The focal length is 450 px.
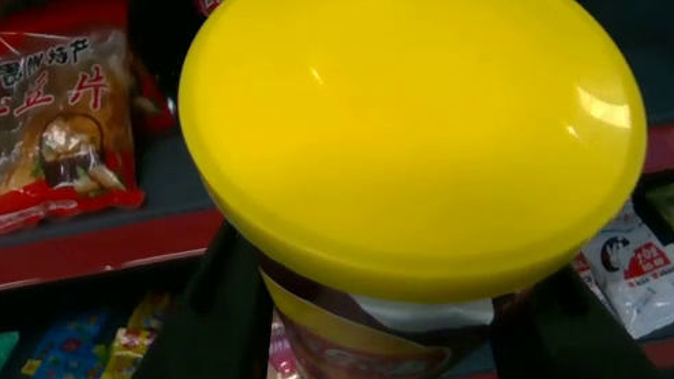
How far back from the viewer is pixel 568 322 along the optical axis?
8.8cm

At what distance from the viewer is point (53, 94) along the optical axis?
46.2 cm

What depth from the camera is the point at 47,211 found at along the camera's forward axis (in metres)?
0.45

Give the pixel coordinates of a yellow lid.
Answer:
(408, 107)

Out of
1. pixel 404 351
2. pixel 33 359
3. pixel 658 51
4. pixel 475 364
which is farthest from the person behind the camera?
pixel 33 359

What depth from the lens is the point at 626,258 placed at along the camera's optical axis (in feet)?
2.39

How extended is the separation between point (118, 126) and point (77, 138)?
4.4cm

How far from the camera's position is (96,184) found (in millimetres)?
431

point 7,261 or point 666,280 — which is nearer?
point 7,261

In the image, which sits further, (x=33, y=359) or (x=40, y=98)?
(x=33, y=359)

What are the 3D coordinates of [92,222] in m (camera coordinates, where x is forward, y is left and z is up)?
(0.431, 0.239, -0.033)

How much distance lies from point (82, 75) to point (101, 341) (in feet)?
1.98

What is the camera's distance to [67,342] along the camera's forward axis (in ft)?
2.84

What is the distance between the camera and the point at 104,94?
469 millimetres

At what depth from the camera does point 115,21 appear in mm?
515

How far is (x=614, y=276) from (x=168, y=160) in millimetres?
703

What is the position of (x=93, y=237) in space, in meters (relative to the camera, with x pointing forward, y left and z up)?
(0.429, 0.237, -0.047)

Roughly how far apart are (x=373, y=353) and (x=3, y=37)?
23.48 inches
